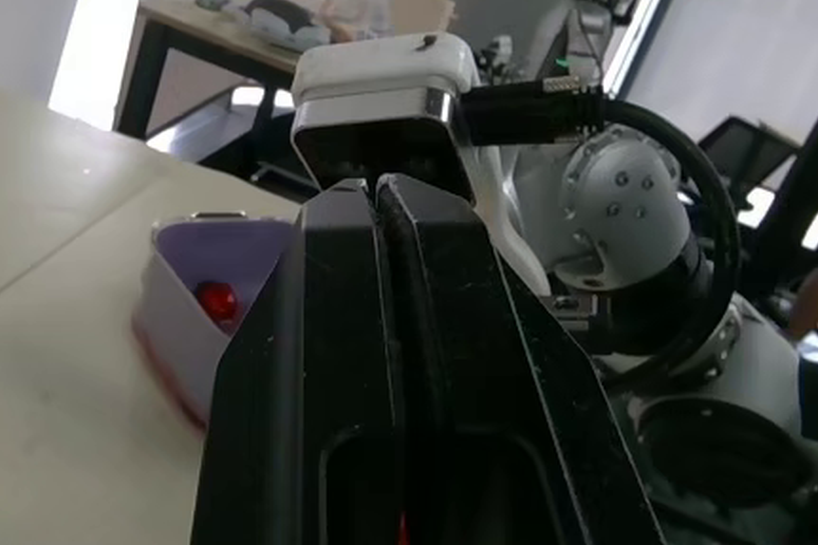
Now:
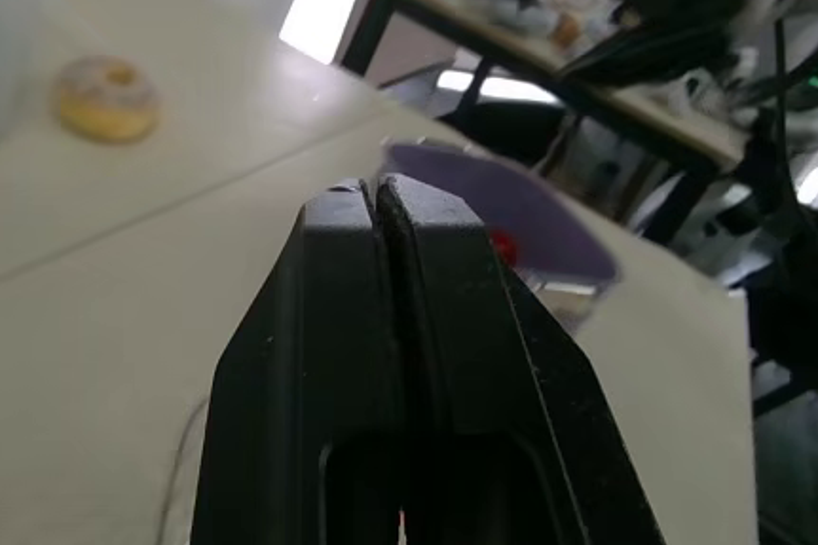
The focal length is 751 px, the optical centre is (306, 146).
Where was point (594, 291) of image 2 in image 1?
hidden
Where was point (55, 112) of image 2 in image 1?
out of view
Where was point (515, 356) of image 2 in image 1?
on the gripper
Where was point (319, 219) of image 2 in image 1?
on the gripper
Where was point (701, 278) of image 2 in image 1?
hidden
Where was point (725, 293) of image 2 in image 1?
hidden
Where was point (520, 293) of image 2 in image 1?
on the gripper
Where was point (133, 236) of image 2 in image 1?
out of view
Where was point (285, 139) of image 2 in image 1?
[54, 229]
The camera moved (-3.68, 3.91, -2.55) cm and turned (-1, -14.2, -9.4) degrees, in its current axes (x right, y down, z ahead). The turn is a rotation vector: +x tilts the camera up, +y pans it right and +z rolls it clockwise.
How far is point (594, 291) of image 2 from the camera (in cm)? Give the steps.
Same point in image 1: hidden, so can't triangulate
Estimated depth ≈ 42.0 cm
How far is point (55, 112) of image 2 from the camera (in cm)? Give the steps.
Same point in image 1: out of view, so can't triangulate
Estimated depth ≈ 51.8 cm
